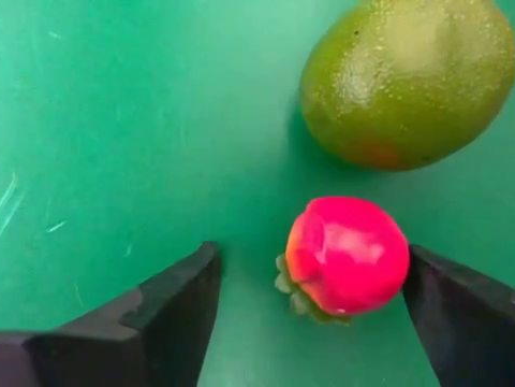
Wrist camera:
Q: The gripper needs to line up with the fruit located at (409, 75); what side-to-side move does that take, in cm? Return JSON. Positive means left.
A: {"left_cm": -1.6}
